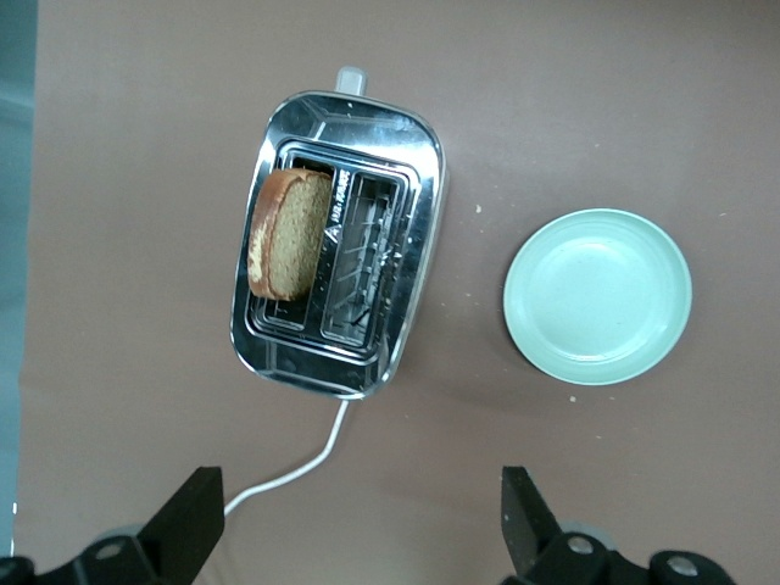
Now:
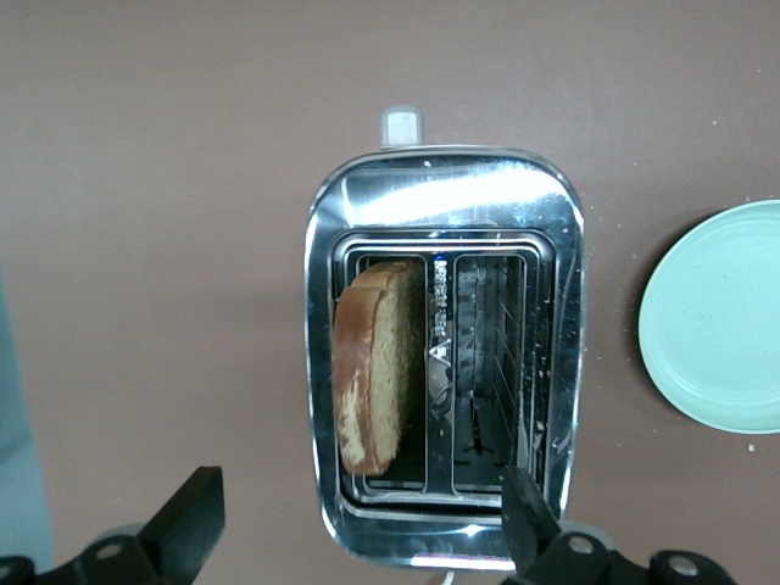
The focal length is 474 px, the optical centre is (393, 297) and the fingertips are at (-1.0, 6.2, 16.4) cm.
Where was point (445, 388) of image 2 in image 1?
[330, 258]
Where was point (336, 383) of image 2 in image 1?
[253, 222]
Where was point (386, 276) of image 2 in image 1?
[307, 172]
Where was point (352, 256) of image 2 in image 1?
[290, 155]
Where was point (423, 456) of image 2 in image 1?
[307, 304]
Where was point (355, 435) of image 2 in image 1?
[257, 259]
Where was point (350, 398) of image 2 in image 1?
[260, 234]
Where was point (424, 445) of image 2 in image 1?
[309, 296]
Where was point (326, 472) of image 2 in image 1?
[239, 299]
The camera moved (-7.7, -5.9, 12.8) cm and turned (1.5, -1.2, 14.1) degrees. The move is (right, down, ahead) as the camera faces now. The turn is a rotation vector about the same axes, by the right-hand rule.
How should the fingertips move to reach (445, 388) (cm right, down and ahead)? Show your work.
Match in image 1: (330, 258)
Lens distortion: small
Without the rotation = (330, 258) rotated by (-1.5, 1.2, -14.1) degrees = (334, 286)
Shift in x = 334 - 445 = -111 px
Pixels from centre = 334 - 393 = -59 px
Depth = (focal length * move right - pixels from centre * move ahead) / shift = (474 * (-7.7) - (-59) * 12.8) / (-111) = (-3649.8 - (-755.2)) / (-111) = -2894.6 / (-111) = 26.1 cm
Right of the camera = (x - centre x) * depth / focal length = (445 - 393) * 26.1 / 474 = 2.9 cm
Down from the camera = (y - centre y) * depth / focal length = (388 - 297) * 26.1 / 474 = 5.0 cm
From the fingertips = (right, down, depth) - fingertips = (2.9, 5.0, 26.1) - (-1.0, 6.2, 16.4) = (3.9, -1.2, 9.7) cm
Would the fingertips close on that exact spot? no
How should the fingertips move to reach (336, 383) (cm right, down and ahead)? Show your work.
Match in image 1: (253, 222)
Lens distortion: small
Without the rotation = (253, 222) rotated by (-1.5, 1.2, -14.1) degrees = (252, 270)
Shift in y = 270 - 383 = -113 px
Pixels from centre = 270 - 297 = -27 px
Depth = (focal length * move down - pixels from centre * move ahead) / shift = (474 * (-5.9) - (-27) * 12.8) / (-113) = (-2796.6 - (-345.6)) / (-113) = -2451 / (-113) = 21.7 cm
Right of the camera = (x - centre x) * depth / focal length = (336 - 393) * 21.7 / 474 = -2.6 cm
Down from the camera = (y - centre y) * depth / focal length = (383 - 297) * 21.7 / 474 = 3.9 cm
From the fingertips = (right, down, depth) - fingertips = (-2.6, 3.9, 21.7) - (-1.0, 6.2, 16.4) = (-1.6, -2.3, 5.3) cm
Would the fingertips close on that exact spot? no
